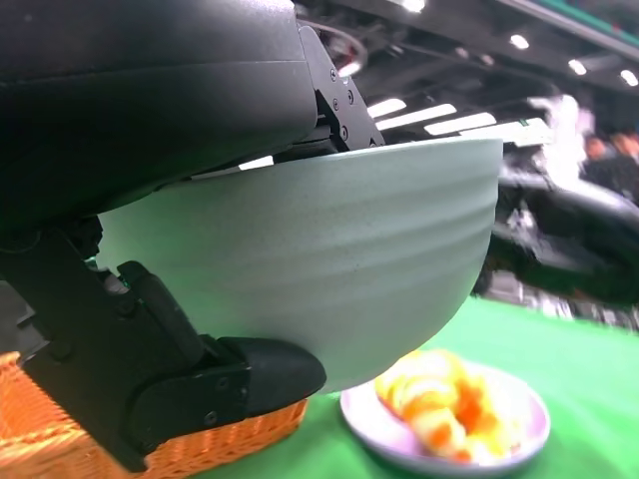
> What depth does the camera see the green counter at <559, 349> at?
It's about 61 cm away.
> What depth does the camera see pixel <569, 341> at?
It's about 64 cm away.
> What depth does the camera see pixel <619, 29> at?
It's about 383 cm away.
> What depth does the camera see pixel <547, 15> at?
It's about 394 cm away.
